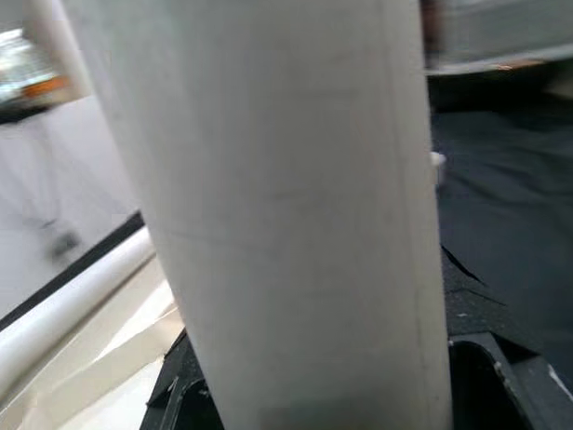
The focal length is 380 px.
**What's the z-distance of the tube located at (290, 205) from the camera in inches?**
1.9 inches from the camera.

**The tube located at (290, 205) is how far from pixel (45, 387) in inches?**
About 12.9 inches apart.

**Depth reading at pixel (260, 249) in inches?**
I'd say 2.0 inches.

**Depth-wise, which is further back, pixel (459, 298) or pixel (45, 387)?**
Farther: pixel (45, 387)

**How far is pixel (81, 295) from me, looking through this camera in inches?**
Around 14.3 inches.

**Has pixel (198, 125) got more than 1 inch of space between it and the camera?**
yes

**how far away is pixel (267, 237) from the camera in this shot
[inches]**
It's about 2.0 inches away.

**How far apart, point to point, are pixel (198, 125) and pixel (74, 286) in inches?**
Roughly 14.9 inches in a straight line.

